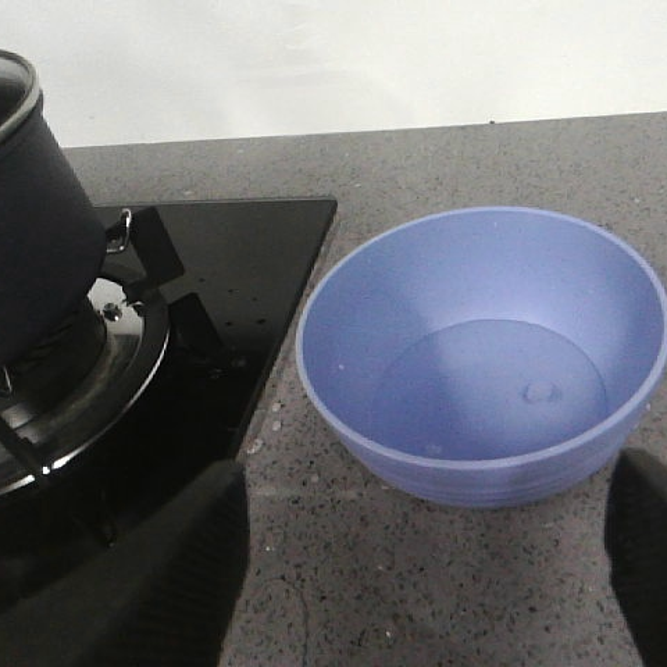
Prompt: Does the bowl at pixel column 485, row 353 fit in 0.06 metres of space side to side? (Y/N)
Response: N

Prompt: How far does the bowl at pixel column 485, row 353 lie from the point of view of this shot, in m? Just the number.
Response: 0.339

